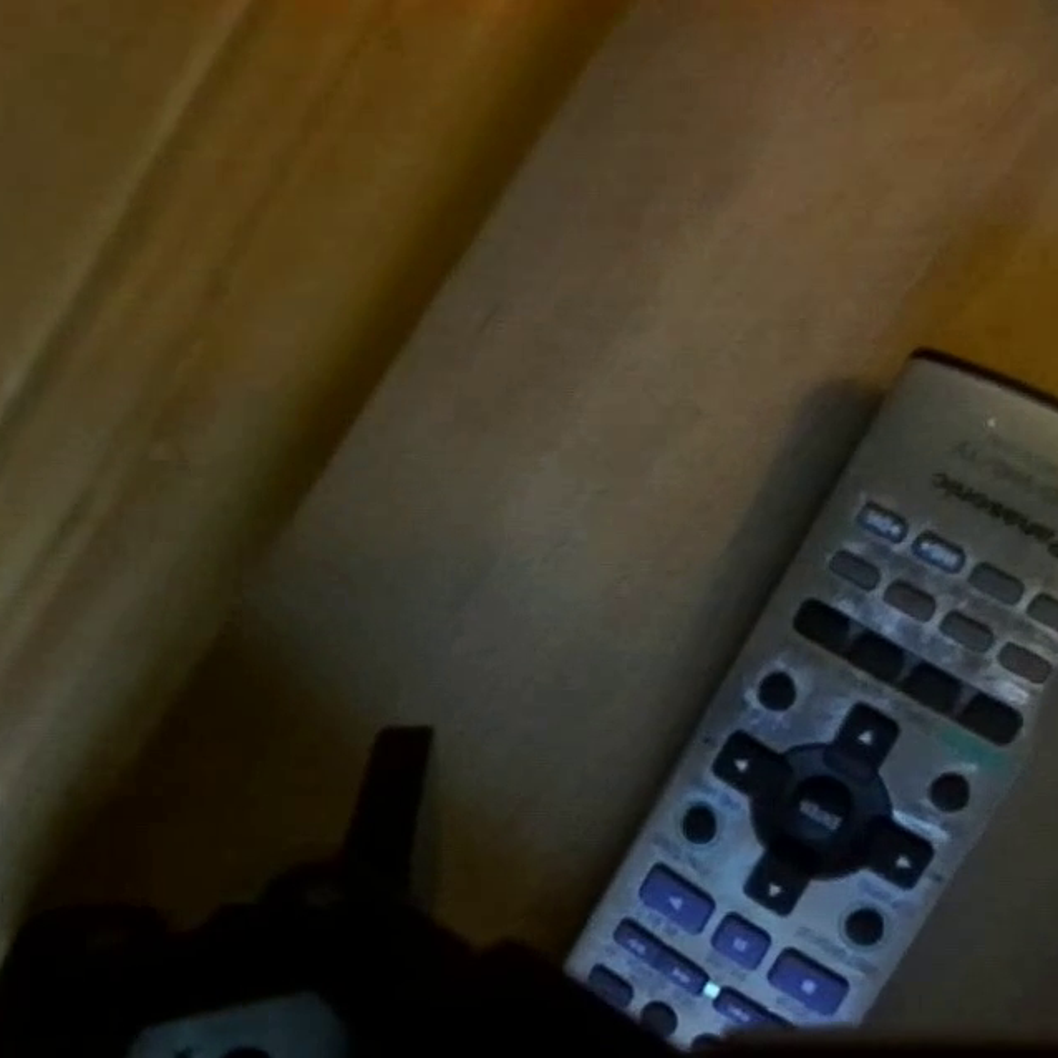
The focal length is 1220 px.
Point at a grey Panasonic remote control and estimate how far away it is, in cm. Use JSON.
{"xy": [1002, 516], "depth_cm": 19.6}
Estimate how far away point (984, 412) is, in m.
0.195
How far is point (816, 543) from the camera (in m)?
0.203
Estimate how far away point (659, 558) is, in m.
0.235
